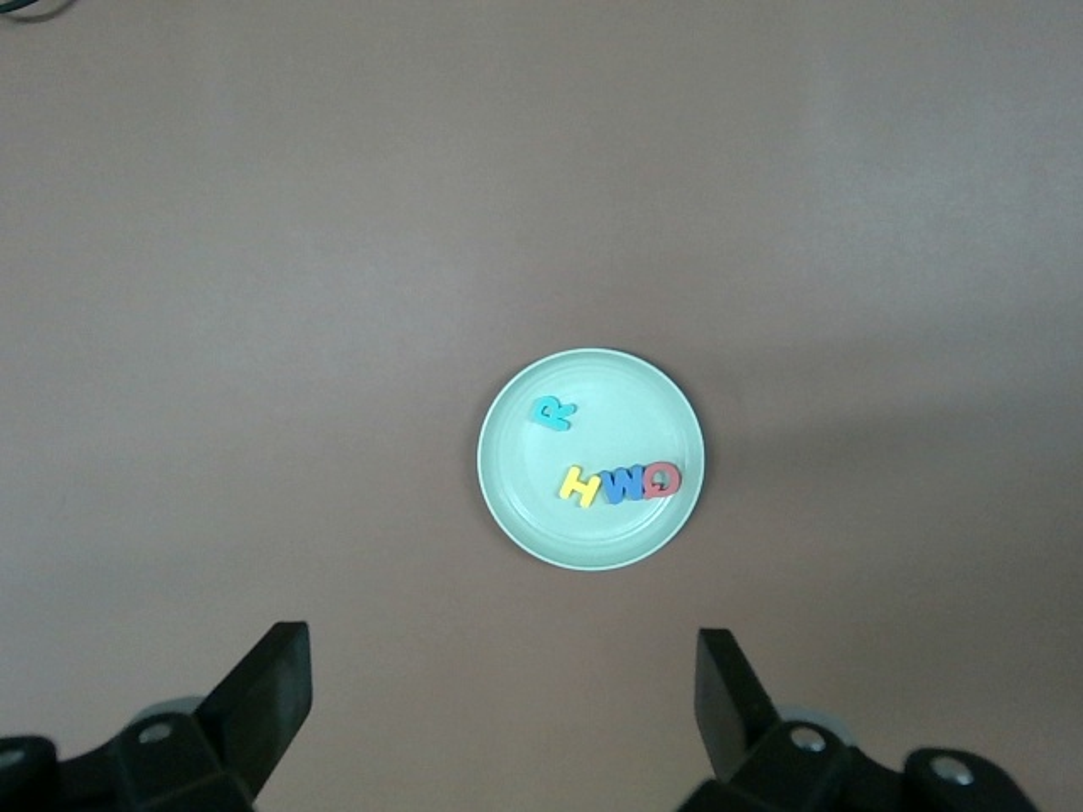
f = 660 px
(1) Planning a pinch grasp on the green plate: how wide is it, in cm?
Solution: 20.1 cm
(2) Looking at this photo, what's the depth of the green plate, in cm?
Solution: 59.3 cm
